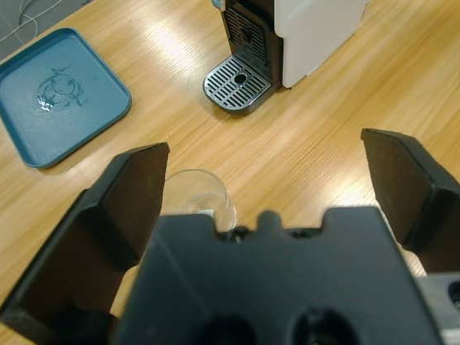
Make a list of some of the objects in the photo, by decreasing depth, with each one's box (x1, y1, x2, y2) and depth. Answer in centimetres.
- clear glass cup: [161, 169, 236, 232], 32.2 cm
- black mechanical part: [114, 207, 442, 345], 4.4 cm

